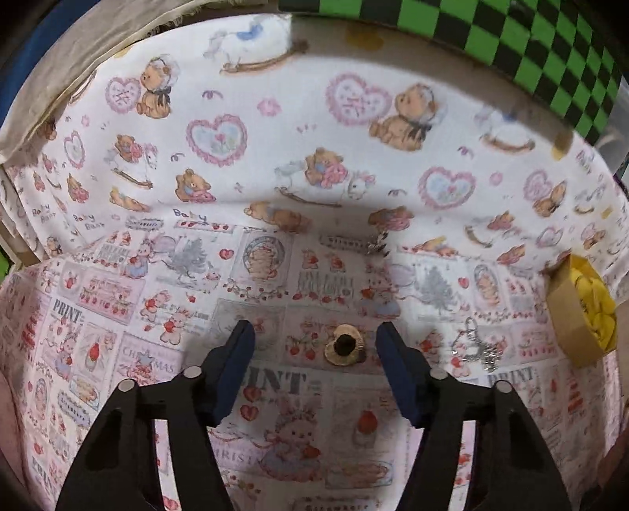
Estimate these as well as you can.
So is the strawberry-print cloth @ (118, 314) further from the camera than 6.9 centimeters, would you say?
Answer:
yep
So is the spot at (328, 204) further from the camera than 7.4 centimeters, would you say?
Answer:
yep
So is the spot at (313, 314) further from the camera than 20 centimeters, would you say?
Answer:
nope
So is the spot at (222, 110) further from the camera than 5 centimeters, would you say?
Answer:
yep
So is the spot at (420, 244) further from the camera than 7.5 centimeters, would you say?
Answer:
yep
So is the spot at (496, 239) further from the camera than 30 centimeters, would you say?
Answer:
nope
